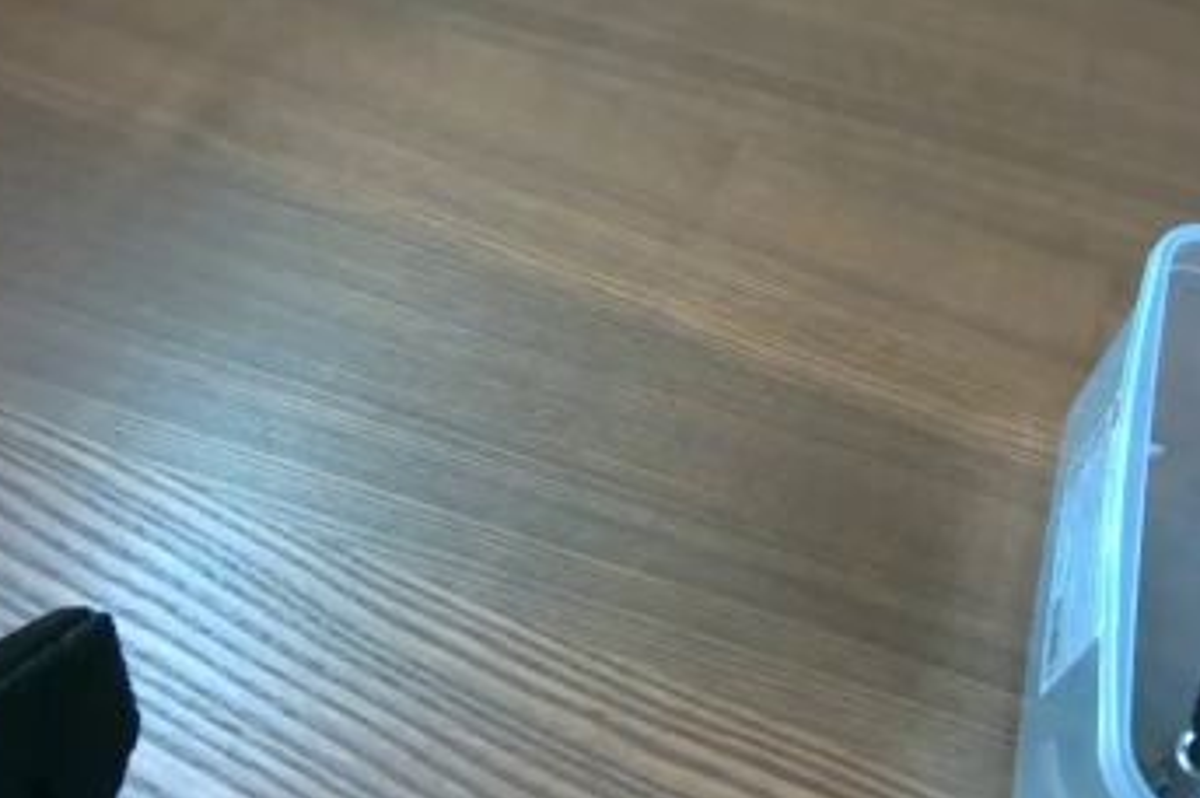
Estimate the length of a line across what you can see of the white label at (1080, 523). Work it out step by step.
Actual span ≈ 7.3 cm
Endpoints: (1065, 669), (1090, 432)
Span in the image = √((1090 − 1065)² + (669 − 432)²) = 238 px
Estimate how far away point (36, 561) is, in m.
0.353
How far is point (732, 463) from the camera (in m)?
0.396
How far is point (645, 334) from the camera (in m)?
0.423
